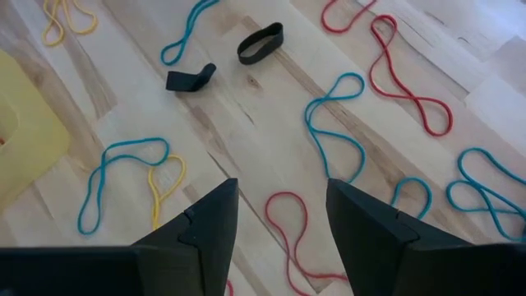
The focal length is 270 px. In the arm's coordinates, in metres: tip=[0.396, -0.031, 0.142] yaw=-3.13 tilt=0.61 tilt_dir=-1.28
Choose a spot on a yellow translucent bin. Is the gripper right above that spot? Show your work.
Yellow translucent bin: pixel (34, 132)
Spot straight below the gripper: (303, 202)
Error right in the image: about -0.250 m
Error up in the image: about 0.065 m
Image right, in the arm's axes = (cos(yaw), sin(yaw)) = (cos(-3.13), sin(-3.13)) = (-1.000, -0.012)
Image up, in the arm's axes = (-sin(yaw), cos(yaw)) = (0.012, -1.000)
Move = error right * image right + error up * image up = -0.250 * (-1.000, -0.012) + 0.065 * (0.012, -1.000) = (0.251, -0.062) m
New position = tip + move = (0.396, -0.031) + (0.251, -0.062) = (0.647, -0.093) m
Length of the move = sqrt(0.251^2 + (-0.062)^2) = 0.259 m
Lined up (within 0.02 m)? 0.259 >= 0.02, so no
